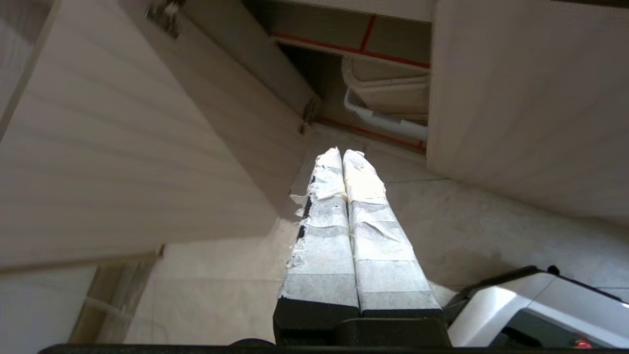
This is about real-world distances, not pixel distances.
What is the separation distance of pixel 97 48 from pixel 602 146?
0.636 meters

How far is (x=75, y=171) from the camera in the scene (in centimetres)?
44.0

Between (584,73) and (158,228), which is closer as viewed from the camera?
(584,73)

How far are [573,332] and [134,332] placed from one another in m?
1.494

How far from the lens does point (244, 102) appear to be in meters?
0.714

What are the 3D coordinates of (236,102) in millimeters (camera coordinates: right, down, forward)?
(-170, -172, 694)

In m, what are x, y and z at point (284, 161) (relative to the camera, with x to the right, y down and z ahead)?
(-0.094, -0.061, 1.004)

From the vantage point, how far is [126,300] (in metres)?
1.348

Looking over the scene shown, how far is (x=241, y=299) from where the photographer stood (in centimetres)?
118.6

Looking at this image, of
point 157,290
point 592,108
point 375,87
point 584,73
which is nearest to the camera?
point 584,73

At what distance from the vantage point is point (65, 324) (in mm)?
1143

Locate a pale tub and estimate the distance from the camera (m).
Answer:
(385, 105), 0.819 m

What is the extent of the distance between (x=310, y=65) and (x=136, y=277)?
44.19 inches

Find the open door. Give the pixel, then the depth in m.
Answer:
[123, 148], 0.492 m

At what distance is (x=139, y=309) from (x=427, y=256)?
1.179 meters

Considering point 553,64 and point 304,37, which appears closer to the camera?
point 553,64

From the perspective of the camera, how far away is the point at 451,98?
1.299 ft

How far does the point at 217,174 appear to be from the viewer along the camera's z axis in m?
0.731

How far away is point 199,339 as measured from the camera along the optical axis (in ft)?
3.988
